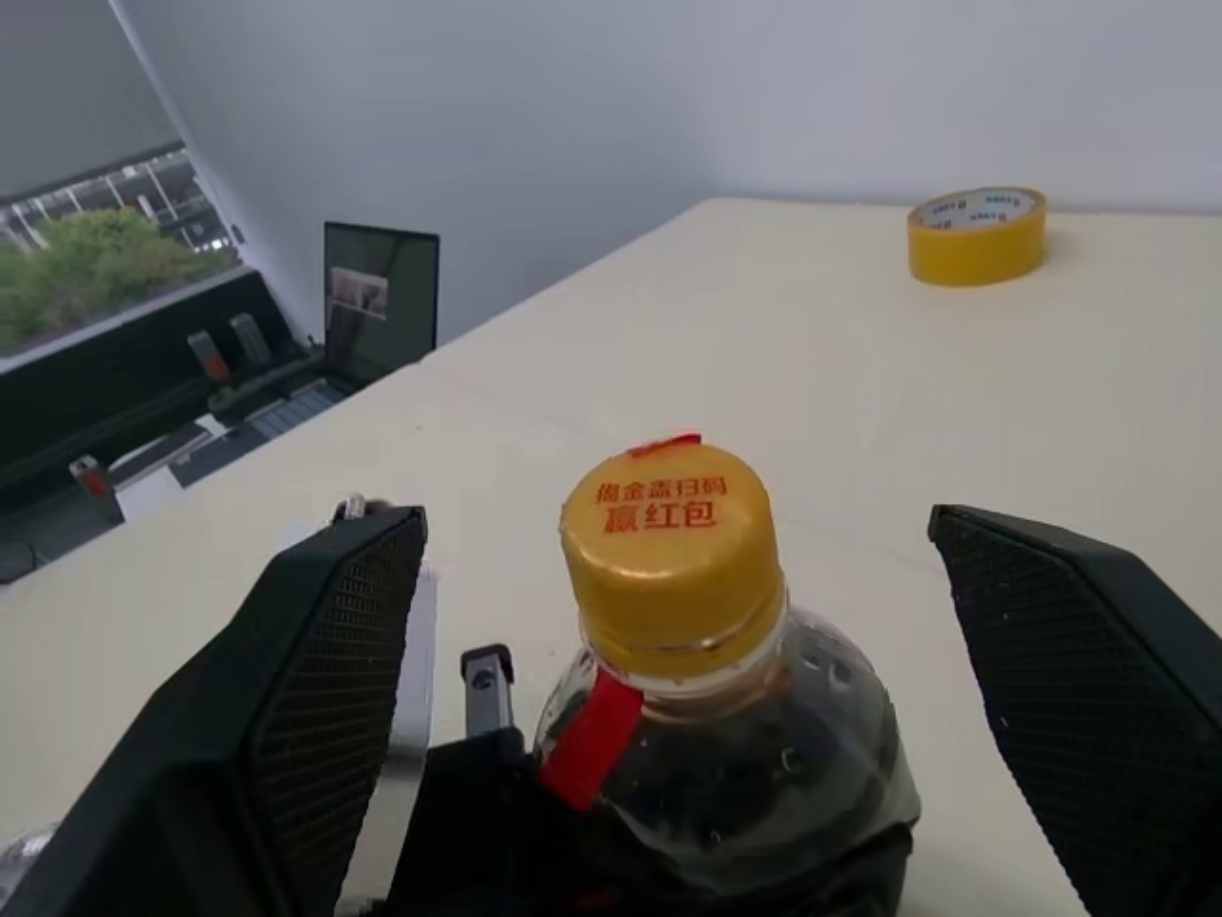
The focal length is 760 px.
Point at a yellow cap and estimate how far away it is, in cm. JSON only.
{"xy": [669, 535], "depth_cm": 8.9}
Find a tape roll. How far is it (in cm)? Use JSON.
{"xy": [978, 237], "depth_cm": 52.1}
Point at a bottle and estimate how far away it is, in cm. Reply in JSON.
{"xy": [715, 725], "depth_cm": 10.4}
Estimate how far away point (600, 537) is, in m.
0.092
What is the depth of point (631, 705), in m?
0.103
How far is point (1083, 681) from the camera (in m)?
0.072
